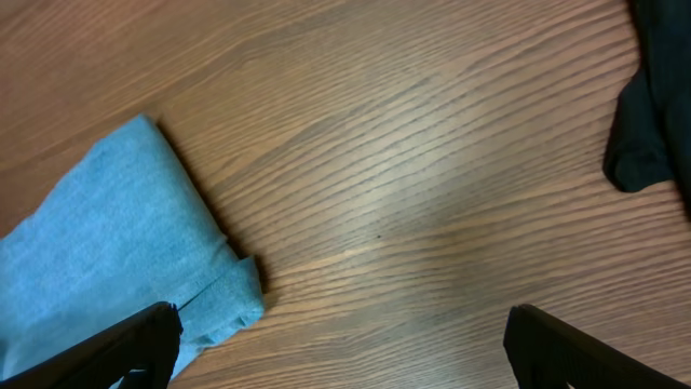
how far left-right is the black garment near <648, 129> relative to the hand
Reply in plain English.
Answer:
I'd say 21.9 cm to the right.
How far would my fingertips travel in a straight line to get to the jeans near <119, 249>? Reply in plain English.
Answer:
Looks like 30.2 cm.
As viewed from the wrist camera, by how much is the black garment near <648, 129> above or below the gripper's line? Reply in plain English.
Answer:
Go 1.0 cm up.
How much farther forward along the gripper's pointing direction is the black garment near <648, 129> than the fingertips? Reply in plain English.
Answer:
Something like 17.6 cm.
